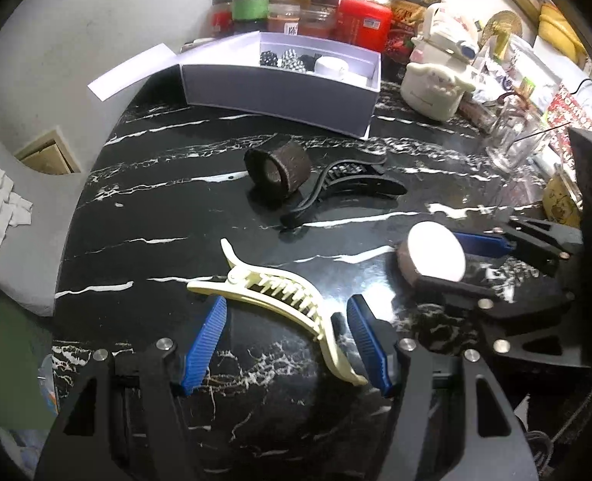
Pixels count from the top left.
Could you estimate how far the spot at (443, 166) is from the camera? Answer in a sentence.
Measured from the camera, the spot at (443, 166) is 8.9 inches away.
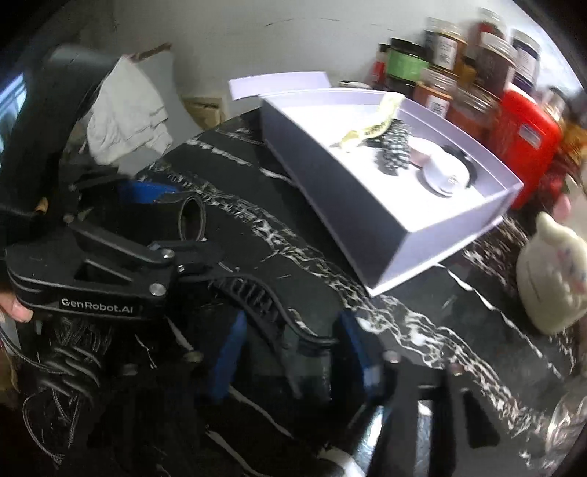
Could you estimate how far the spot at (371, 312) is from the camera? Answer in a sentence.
Measured from the camera, the spot at (371, 312) is 5.1 inches away.
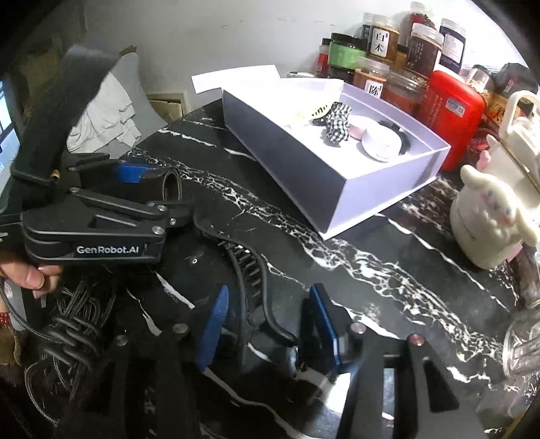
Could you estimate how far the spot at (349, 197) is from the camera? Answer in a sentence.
Measured from the camera, the spot at (349, 197) is 5.0 inches away.
